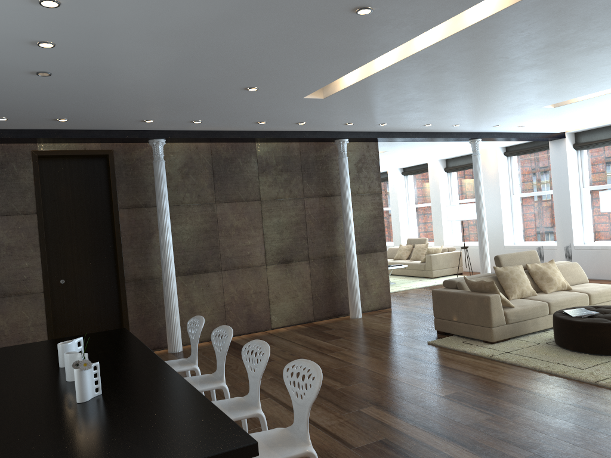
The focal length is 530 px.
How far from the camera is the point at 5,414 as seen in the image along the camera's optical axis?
2.81 meters

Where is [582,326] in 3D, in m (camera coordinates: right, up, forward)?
(2.85, -1.00, 5.44)

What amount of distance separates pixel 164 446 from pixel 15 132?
17.6 ft

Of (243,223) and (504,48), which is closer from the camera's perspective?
(504,48)

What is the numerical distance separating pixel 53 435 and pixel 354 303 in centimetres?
639

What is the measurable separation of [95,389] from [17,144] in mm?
4798

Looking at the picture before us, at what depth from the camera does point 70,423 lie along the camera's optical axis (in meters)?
2.59

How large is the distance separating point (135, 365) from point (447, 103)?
5.10 meters

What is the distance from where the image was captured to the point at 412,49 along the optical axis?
462cm

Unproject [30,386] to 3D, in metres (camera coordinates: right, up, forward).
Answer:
(-1.72, -0.99, 3.31)

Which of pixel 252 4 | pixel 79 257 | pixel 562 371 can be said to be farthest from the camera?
pixel 79 257

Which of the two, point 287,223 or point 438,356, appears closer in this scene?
point 438,356

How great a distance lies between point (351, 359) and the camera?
6.08 meters

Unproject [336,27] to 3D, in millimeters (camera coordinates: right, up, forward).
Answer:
(225, 1453, 3808)

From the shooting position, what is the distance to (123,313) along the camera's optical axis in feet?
23.5

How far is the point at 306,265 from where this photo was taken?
8.47 meters

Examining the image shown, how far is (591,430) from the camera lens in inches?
146

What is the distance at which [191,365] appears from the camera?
4.67 meters

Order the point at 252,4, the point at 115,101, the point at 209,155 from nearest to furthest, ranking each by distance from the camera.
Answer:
the point at 252,4 < the point at 115,101 < the point at 209,155

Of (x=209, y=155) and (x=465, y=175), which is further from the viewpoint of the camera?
(x=465, y=175)

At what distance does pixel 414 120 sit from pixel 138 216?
4.22 metres

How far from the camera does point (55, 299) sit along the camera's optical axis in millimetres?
6998

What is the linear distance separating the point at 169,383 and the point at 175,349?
4.22 metres
